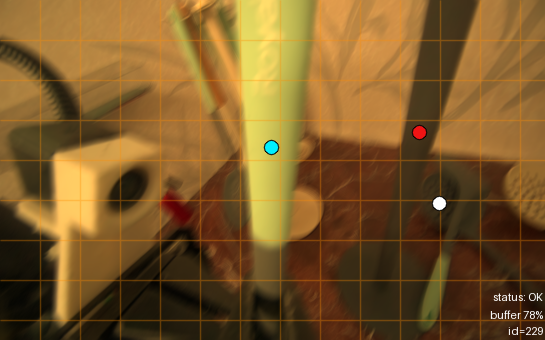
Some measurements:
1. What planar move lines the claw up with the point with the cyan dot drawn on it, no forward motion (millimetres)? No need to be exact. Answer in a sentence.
Jog 1 mm right and 71 mm up.
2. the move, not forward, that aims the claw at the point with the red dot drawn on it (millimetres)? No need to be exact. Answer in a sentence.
Shift it 103 mm right and 51 mm up.
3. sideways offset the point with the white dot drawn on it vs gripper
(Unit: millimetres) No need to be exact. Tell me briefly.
Close to 310 mm right.
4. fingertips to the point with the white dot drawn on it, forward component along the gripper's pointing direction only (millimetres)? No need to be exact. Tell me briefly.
224 mm forward.
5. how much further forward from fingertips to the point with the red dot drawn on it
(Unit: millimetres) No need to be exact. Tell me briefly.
Looks like 66 mm.
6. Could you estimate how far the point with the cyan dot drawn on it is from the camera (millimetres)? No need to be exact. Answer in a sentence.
Its depth is about 50 mm.
